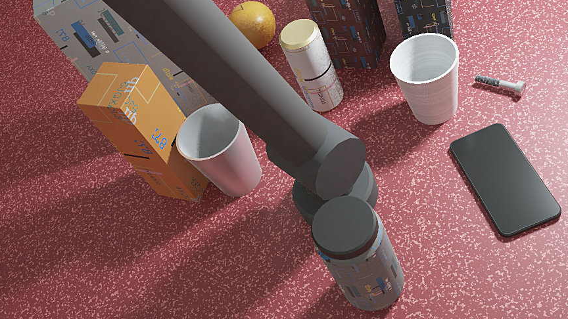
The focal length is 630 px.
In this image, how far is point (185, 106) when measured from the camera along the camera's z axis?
3.081ft

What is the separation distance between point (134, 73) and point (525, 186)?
0.468 metres

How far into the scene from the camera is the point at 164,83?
2.941ft

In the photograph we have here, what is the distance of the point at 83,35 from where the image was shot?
80.5cm

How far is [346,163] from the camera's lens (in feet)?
2.271

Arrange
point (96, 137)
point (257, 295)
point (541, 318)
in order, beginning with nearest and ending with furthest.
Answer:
1. point (541, 318)
2. point (257, 295)
3. point (96, 137)

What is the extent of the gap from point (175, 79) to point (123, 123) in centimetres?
17.8

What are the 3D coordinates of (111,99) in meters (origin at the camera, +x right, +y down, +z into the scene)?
(-0.199, -0.069, 0.724)

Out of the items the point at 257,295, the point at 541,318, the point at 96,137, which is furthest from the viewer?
the point at 96,137

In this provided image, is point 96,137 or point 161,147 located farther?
point 96,137

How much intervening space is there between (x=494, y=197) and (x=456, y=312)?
14.1 centimetres

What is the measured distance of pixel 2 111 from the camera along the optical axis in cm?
114.6

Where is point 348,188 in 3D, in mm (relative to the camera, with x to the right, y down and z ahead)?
(74, 33, 719)

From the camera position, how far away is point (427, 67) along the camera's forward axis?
810 mm

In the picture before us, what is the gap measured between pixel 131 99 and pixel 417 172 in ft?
1.167

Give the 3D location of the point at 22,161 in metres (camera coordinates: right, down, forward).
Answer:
(-0.435, 0.003, 1.044)

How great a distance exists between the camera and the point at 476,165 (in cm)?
74.6

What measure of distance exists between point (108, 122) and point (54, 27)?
0.482 feet

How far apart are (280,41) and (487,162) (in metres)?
0.295

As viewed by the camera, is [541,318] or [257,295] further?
[257,295]

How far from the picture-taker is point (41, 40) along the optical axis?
1.241m

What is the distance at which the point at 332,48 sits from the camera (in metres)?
0.891
